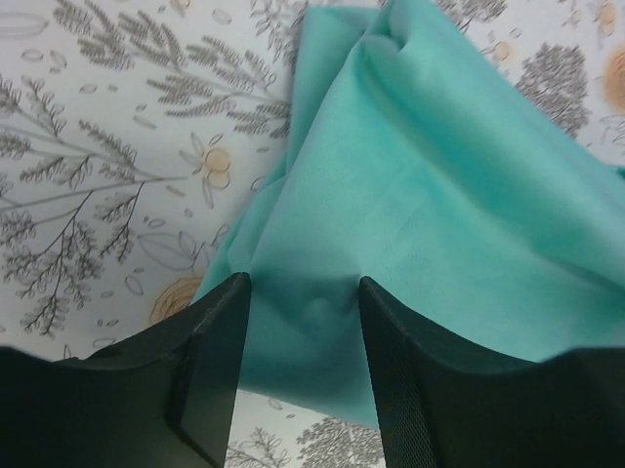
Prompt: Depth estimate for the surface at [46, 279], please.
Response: It's about 15.5 cm away.

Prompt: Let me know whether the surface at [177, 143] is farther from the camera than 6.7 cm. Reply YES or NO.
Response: YES

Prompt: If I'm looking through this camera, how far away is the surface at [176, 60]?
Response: I'd say 16.0 cm.

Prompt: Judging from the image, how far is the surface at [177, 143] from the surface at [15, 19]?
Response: It comes to 7.2 cm.

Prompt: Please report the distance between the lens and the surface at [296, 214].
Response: Around 14.6 cm.

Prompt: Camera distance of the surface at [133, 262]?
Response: I'd estimate 16.4 cm.

